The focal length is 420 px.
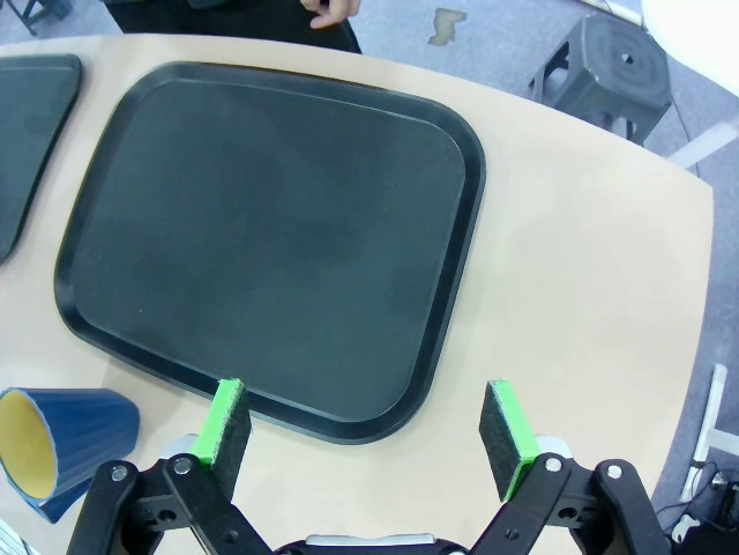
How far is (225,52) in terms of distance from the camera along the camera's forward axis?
13.35 inches

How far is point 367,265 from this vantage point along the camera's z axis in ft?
1.00

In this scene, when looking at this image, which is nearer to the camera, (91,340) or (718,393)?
(91,340)

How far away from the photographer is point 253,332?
305mm

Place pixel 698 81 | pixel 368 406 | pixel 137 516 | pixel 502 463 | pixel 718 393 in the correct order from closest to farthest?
pixel 137 516
pixel 502 463
pixel 368 406
pixel 718 393
pixel 698 81

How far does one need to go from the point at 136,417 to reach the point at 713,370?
1.61 meters

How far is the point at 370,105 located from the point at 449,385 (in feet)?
0.75

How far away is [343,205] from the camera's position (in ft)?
1.02

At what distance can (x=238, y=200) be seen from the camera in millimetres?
317

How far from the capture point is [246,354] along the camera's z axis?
304 mm

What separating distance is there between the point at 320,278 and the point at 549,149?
21.3 centimetres

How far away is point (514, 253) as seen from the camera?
304 millimetres

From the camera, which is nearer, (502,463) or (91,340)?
(502,463)

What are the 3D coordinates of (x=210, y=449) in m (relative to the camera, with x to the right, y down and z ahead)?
(-0.041, 0.042, 0.097)

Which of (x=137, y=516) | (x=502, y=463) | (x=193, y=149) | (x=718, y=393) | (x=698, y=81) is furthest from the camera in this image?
(x=698, y=81)

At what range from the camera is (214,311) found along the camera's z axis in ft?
1.01

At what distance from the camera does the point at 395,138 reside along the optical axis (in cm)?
31.5

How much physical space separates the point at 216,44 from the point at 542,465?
42.3cm

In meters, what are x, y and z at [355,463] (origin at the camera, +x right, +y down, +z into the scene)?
(-0.012, 0.132, 0.295)

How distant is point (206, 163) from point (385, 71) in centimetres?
17.2

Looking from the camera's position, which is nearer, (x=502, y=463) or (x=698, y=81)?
(x=502, y=463)

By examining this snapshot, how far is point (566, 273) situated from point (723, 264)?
1396 mm

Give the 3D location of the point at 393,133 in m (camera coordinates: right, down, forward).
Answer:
(0.018, -0.121, 0.316)
